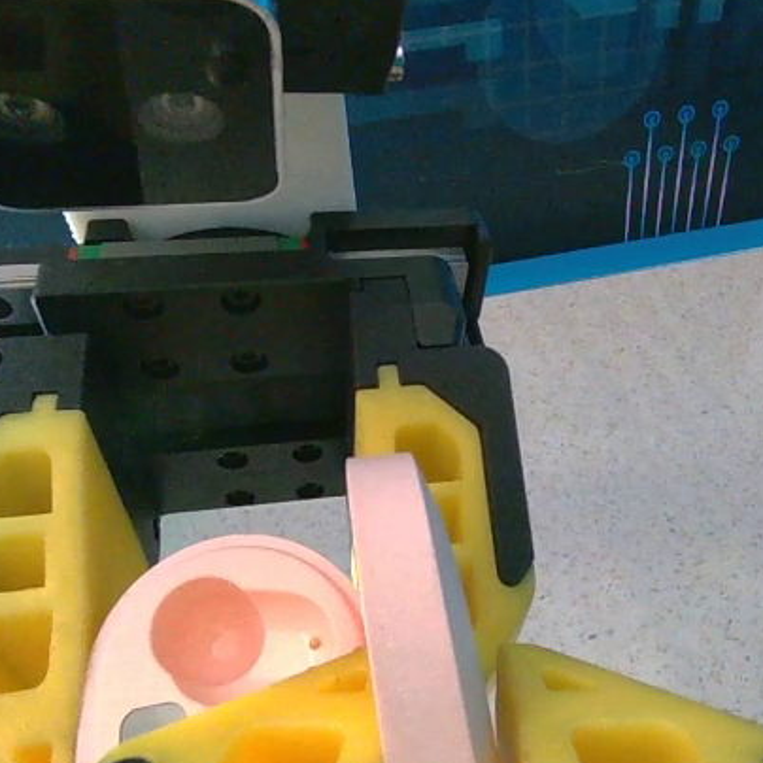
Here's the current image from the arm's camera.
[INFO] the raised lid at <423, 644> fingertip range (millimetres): 28
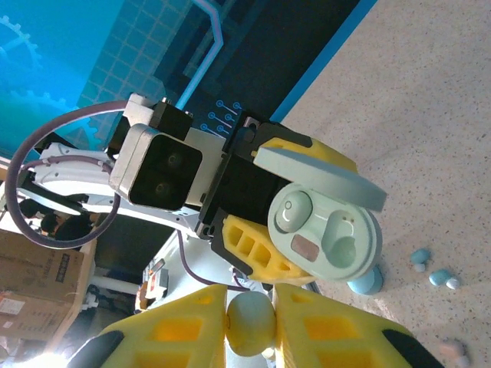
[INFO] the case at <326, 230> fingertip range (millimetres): 58
